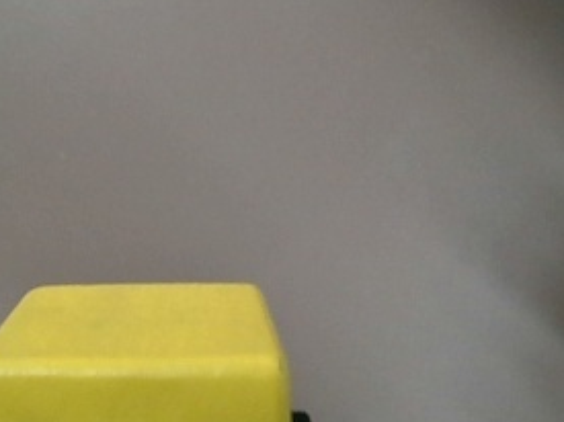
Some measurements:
Does the gap between the lens and the spot at (265, 171) exceed 20 in? Reply YES or NO. Answer: YES.
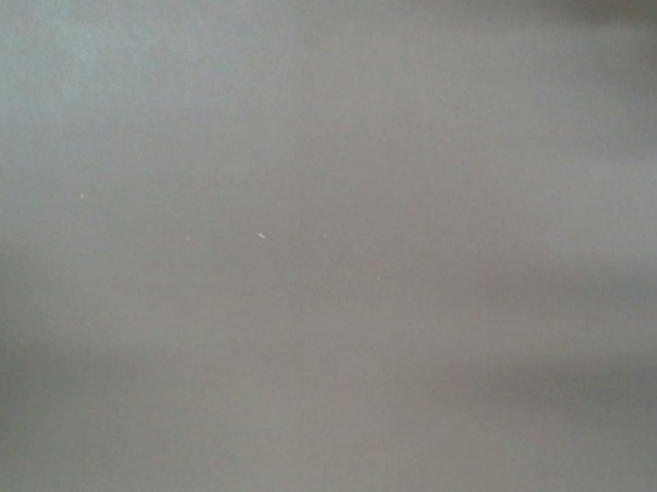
Does the gap between the lens and the spot at (487, 368) exceed 9.1 in? Reply YES or NO. Answer: YES.
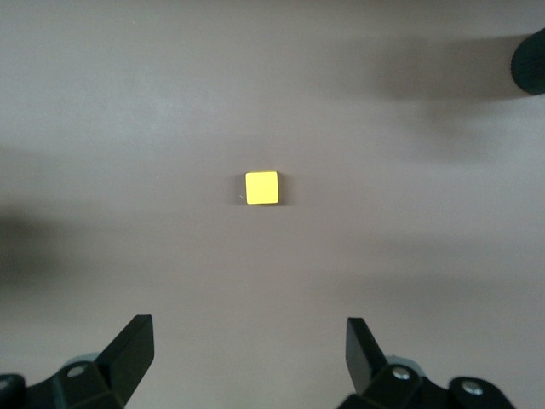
Does the gap between the lens and the spot at (195, 371) exceed 30 in? Reply YES or NO. Answer: NO.
